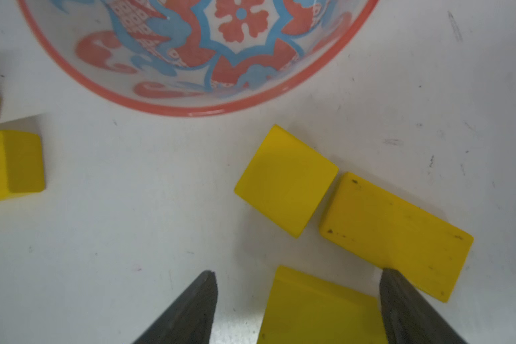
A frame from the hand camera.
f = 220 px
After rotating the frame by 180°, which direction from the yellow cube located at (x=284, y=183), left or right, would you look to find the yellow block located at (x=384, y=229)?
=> left
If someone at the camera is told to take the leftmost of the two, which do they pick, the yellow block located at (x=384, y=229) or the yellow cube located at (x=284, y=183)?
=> the yellow cube
